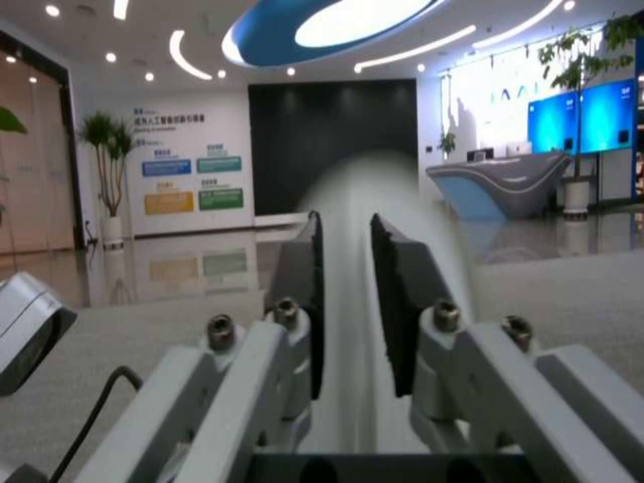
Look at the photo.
<question>Next: point <507, 199> or point <596, 293>, which is closer to the camera?</question>
<answer>point <596, 293></answer>
<question>Find how much deeper point <275, 28> is than point <626, 321> in this image.</question>
<answer>~3.59 m</answer>
<question>Depth to point <270, 25>, please.</question>
<answer>~5.13 m</answer>
<question>What is the true 3D distance from point <605, 344> to point <507, 199>?</question>
<answer>~5.41 m</answer>
<question>Could you estimate how far point <597, 341> is from the camera?</question>
<answer>~1.43 m</answer>
<question>So how far away from us is point <605, 344> in this picture?</question>
<answer>~1.39 m</answer>
